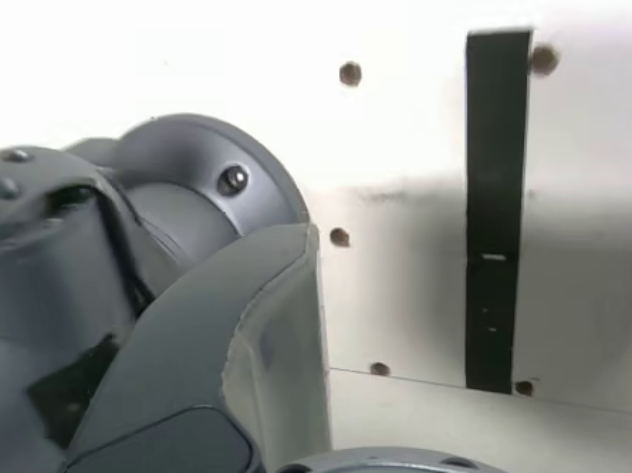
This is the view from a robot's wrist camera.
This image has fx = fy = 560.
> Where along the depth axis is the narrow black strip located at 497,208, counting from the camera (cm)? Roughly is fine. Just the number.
20
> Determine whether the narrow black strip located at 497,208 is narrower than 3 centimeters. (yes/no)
Yes.
